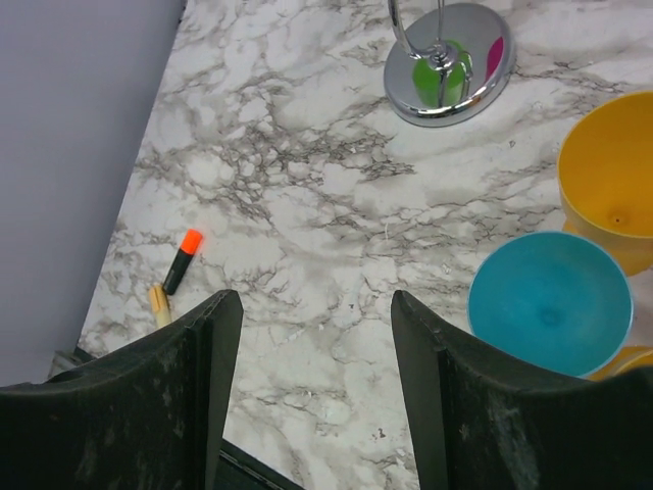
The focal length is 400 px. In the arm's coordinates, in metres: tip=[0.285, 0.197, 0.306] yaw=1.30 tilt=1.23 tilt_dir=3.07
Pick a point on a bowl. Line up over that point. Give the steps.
Bowl: at (606, 153)
Where the gripper would land: (473, 343)
Offset right in the picture ≈ 0.122 m
Offset up in the picture ≈ 0.107 m
Picture right, in the arm's axes = (cos(yaw), sin(yaw)) = (cos(1.30), sin(1.30)) = (0.267, 0.964)
Picture up, in the arm's axes = (-sin(yaw), cos(yaw)) = (-0.964, 0.267)
Move = offset right * picture right + offset up * picture up = 0.122 * (0.267, 0.964) + 0.107 * (-0.964, 0.267) = (-0.071, 0.146) m
New position = tip + move = (0.285, 0.197) + (-0.071, 0.146) = (0.214, 0.343) m
Distance to move = sqrt((-0.071)^2 + 0.146^2) = 0.162 m
Lined up already (within 0.02 m)? 0.162 >= 0.02, so no
